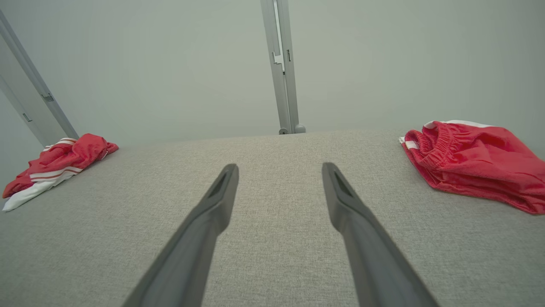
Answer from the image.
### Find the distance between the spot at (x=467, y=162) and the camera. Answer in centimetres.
23.0 cm

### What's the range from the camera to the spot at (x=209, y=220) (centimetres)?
7.5 cm

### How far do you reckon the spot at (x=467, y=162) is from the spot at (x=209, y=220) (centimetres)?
28.8 cm

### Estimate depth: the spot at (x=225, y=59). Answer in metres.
0.703 m

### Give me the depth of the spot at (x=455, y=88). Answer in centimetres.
64.3 cm

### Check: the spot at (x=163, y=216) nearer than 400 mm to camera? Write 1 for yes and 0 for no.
1

